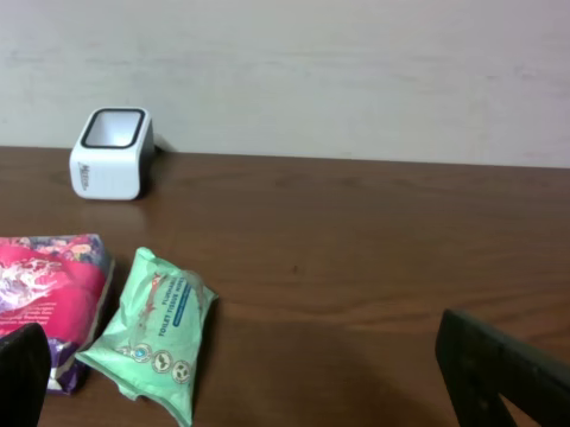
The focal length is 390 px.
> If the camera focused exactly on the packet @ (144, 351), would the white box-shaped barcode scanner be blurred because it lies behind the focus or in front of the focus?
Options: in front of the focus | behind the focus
behind the focus
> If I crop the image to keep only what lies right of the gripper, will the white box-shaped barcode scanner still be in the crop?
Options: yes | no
no
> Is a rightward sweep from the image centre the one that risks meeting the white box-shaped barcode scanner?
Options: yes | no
no
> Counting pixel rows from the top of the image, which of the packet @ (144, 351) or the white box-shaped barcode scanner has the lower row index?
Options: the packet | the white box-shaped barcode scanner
the white box-shaped barcode scanner
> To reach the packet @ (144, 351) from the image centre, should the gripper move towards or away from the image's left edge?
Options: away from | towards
towards
